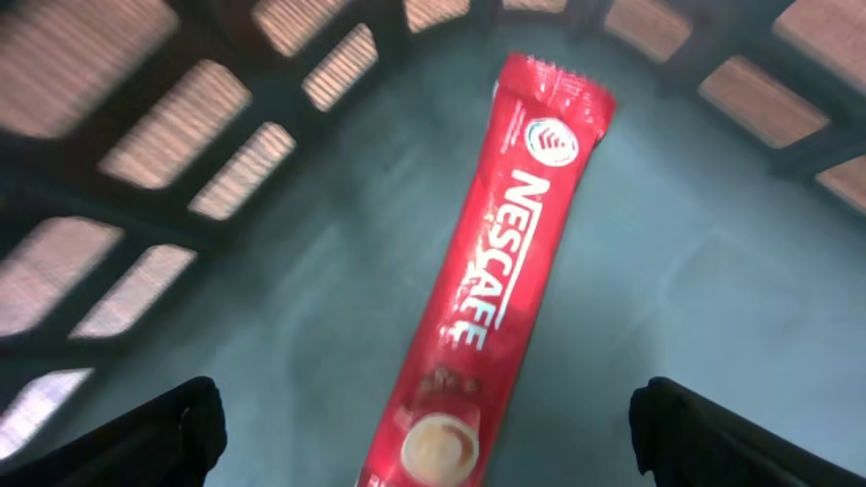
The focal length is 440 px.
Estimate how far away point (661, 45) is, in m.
0.12
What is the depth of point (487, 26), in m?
0.13
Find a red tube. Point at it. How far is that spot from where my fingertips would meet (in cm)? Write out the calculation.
Where the fingertips would meet: pixel (429, 399), depth ≈ 9.5 cm
Red tube: pixel (430, 448), depth ≈ 10.8 cm
Forward = object depth - fingertip depth = 10.8 - 9.5 = 1.3 cm
Right of the fingertips ≈ 0.0 cm
Down from the fingertips ≈ 1.7 cm
Distance = √(forward² + right² + down²) = √(1.3² + 0.0² + 1.7²) = 2.1 cm
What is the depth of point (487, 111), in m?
0.13
